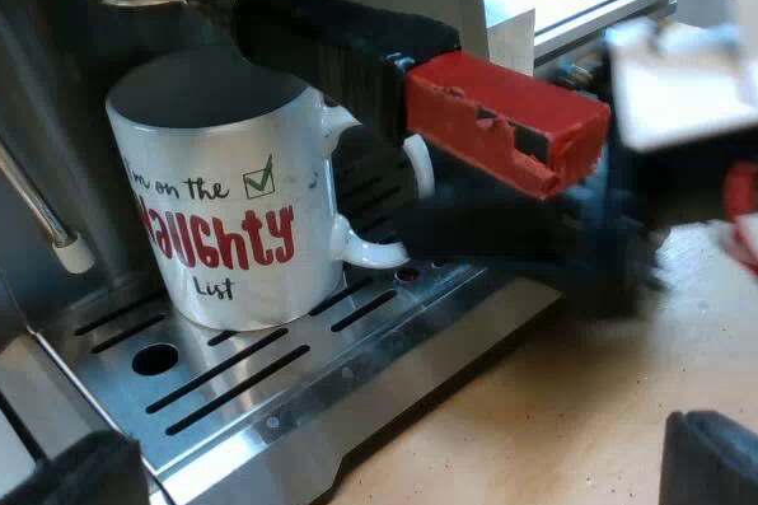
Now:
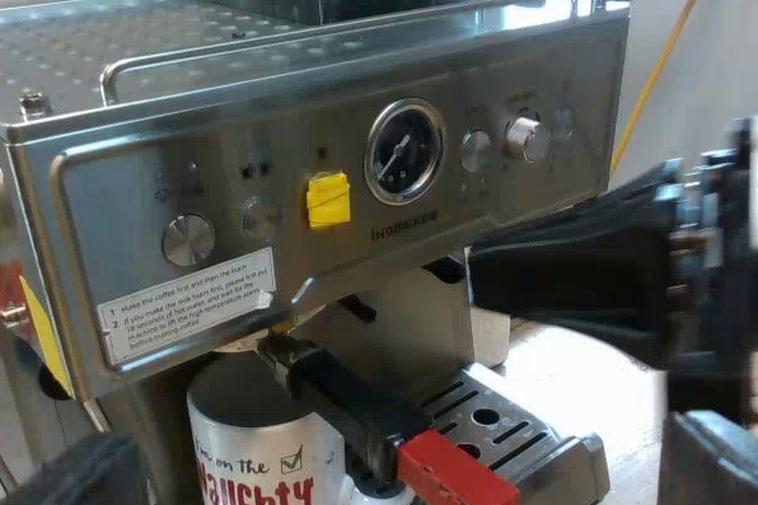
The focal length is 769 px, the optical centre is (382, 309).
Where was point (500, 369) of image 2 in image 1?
hidden
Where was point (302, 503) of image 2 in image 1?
[280, 242]
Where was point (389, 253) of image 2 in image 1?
out of view
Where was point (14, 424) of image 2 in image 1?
out of view
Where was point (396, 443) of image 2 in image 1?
[401, 63]
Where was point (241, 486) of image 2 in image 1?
[194, 220]
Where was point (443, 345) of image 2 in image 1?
hidden
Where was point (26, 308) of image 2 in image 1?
out of view
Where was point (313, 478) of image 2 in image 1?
[292, 208]
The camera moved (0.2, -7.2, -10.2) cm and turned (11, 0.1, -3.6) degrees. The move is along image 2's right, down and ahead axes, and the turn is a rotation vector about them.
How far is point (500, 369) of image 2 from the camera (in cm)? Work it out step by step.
Match in image 1: hidden, so can't triangulate
Depth by eye ≈ 67.9 cm
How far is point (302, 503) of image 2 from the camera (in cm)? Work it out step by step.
Match in image 1: (280, 242)
Lens distortion: small
With the camera's turn undone = (280, 242) rotated by (-11, -0.1, 3.6) degrees = (278, 384)
Disparity in y = 384 − 503 = -119 px
Pixels from centre = 384 − 309 = 75 px
Depth = (focal length × move down − pixels from centre × move ahead) ÷ disparity = (769 × (-7.2) − 75 × (-10.2)) ÷ (-119) = (-5536.8 − (-765)) ÷ (-119) = -4771.8 ÷ (-119) = 40.1 cm
